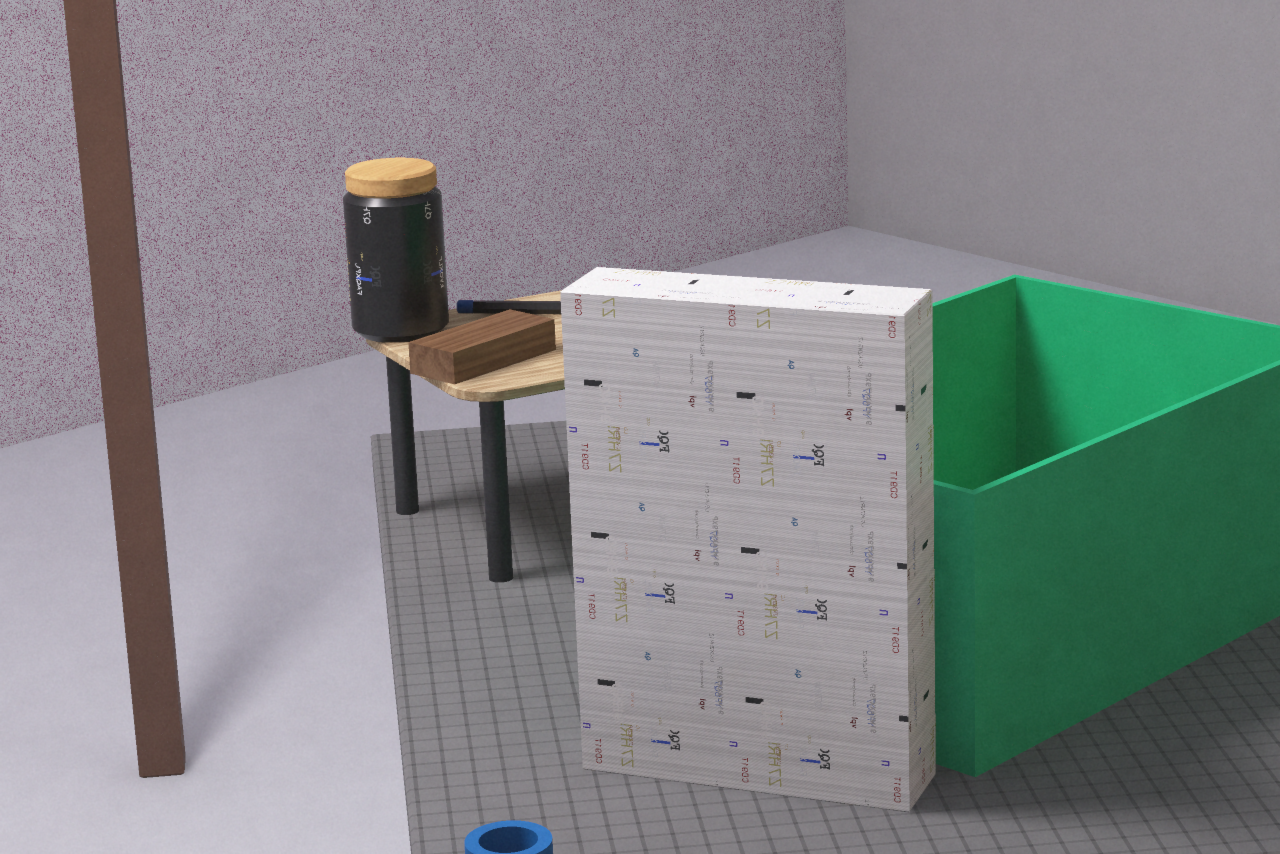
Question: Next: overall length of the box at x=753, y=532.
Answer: 0.3 m

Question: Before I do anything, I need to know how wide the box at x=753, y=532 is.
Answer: 0.2 m

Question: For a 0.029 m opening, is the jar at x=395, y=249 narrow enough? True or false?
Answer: False

